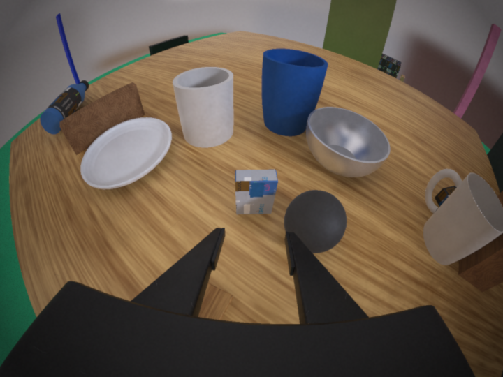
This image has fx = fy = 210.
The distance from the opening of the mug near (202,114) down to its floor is 0.081 m.
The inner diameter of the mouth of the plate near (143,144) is 0.135 m.
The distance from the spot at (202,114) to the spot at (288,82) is 0.106 m.
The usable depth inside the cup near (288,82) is 0.104 m.
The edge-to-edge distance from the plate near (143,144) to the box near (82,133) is 0.007 m.
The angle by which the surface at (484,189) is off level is 90°.
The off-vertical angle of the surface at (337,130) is 36°.
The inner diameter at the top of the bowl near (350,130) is 0.103 m.
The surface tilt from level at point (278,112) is 84°.
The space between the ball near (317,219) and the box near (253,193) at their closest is 0.015 m.
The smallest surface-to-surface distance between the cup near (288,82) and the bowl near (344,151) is 0.006 m.
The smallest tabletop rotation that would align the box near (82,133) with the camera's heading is 43°.
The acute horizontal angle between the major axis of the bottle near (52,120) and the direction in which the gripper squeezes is 79°.
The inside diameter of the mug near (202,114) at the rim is 0.063 m.
